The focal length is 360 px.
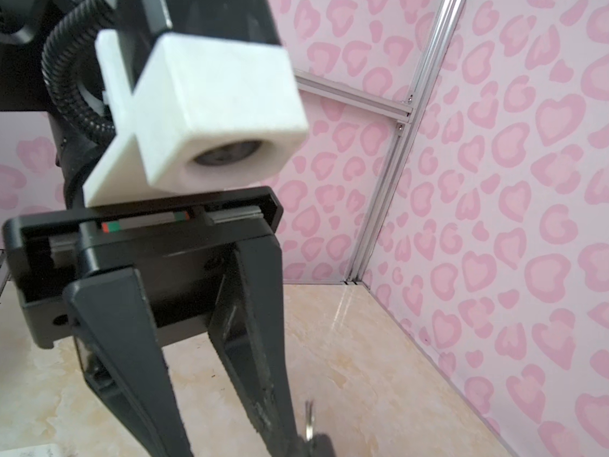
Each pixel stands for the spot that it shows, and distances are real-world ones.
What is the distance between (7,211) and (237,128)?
737 mm

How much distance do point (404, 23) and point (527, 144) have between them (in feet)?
1.13

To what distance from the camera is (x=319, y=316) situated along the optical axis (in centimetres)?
73.4

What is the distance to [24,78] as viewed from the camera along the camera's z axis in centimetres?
17.8

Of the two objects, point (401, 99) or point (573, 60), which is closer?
point (573, 60)

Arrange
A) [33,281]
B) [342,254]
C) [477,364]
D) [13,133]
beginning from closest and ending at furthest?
[33,281]
[13,133]
[477,364]
[342,254]

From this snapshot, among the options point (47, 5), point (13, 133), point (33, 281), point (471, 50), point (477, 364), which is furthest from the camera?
point (471, 50)

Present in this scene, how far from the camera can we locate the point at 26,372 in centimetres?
44.8

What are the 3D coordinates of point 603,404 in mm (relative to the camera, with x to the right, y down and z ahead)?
(411, 226, 483)

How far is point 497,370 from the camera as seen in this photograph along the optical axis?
2.023 feet

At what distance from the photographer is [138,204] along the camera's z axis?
0.14 metres

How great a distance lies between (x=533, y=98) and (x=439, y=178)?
21.2 centimetres

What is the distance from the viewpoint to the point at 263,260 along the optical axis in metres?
0.14

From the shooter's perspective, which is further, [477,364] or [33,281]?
[477,364]

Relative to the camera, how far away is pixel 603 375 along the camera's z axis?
1.598 ft

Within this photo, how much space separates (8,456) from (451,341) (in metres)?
0.68

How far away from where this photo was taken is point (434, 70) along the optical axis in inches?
31.63

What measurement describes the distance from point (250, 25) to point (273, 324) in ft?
0.31

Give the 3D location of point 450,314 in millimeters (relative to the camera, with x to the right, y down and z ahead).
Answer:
(290, 162, 712)

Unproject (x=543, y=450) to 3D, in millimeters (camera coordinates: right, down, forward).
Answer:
(368, 320, 539)

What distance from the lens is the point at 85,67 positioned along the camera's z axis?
140mm

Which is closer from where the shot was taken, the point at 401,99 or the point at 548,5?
the point at 548,5

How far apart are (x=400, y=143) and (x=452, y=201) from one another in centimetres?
18.6
